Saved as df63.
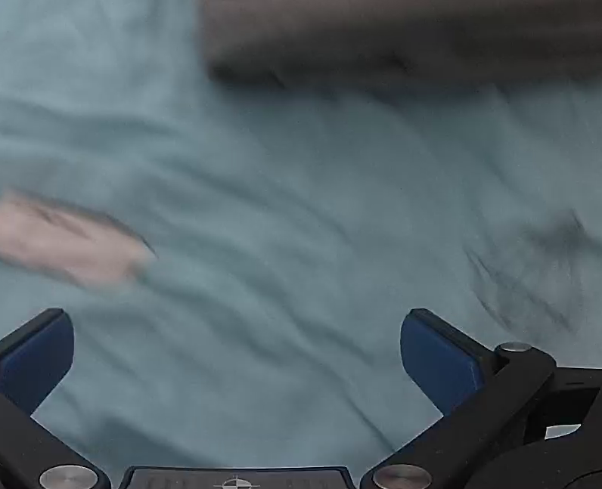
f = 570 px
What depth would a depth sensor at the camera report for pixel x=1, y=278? Pixel x=1, y=278 sits about 9.5 in away.
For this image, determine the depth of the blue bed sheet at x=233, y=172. About 10.4 in from the camera.
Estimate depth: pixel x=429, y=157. I'd estimate 10.7 in.
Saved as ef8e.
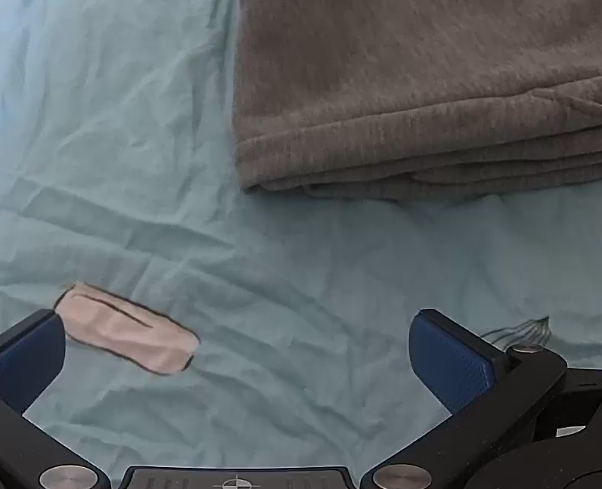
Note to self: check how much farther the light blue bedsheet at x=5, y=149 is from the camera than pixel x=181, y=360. Roughly 2.5 in farther from the camera.
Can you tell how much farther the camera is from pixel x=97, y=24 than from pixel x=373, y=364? Pixel x=97, y=24 is farther by 4.0 in.
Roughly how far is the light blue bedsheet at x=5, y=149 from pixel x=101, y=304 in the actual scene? It's about 5.6 in.
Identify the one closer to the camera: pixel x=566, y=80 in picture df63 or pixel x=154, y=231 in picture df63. Pixel x=154, y=231 in picture df63, I think.
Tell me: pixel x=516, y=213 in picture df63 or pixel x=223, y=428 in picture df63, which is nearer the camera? Should be pixel x=223, y=428 in picture df63.
